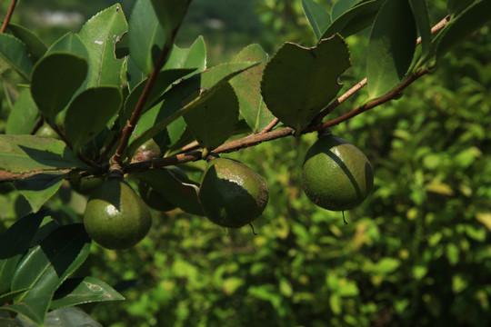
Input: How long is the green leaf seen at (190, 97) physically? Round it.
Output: Approximately 7 cm.
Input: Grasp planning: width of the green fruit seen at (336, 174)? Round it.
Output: About 3 cm.
